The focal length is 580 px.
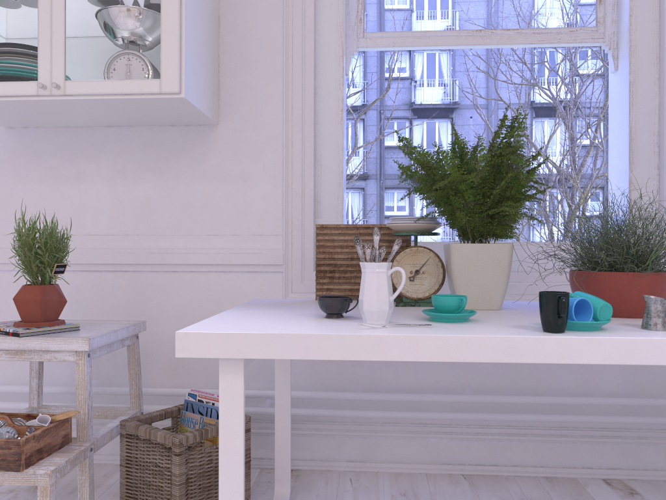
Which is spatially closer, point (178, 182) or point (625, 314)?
point (625, 314)

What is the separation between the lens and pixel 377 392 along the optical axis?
6.86 ft

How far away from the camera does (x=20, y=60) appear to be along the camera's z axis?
1.77 m

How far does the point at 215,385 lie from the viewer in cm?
213

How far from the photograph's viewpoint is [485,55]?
5.35 m

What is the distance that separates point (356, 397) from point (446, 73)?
4102 millimetres

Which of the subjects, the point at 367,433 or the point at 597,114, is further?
the point at 597,114

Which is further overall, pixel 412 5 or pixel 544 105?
pixel 544 105

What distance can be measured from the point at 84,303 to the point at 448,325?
4.97 ft

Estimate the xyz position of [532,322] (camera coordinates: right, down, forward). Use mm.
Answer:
(434, 158, 1255)

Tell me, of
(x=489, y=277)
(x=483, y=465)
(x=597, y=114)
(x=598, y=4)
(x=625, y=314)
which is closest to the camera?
(x=625, y=314)

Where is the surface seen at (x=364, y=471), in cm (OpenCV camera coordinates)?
(11, 77, 201)

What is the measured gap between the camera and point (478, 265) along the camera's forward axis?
1.48 metres

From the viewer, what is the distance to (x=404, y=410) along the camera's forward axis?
2.08 meters

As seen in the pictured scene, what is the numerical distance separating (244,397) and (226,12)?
5.07 ft

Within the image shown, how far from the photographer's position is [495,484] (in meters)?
1.91

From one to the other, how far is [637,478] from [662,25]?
1569 millimetres

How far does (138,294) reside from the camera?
7.06ft

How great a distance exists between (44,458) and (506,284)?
49.1 inches

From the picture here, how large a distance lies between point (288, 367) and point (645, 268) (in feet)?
3.35

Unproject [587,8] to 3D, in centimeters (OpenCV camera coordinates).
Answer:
(96, -91, 218)

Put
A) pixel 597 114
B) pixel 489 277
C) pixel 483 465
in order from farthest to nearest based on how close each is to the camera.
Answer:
pixel 597 114
pixel 483 465
pixel 489 277

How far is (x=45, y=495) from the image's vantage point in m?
1.38
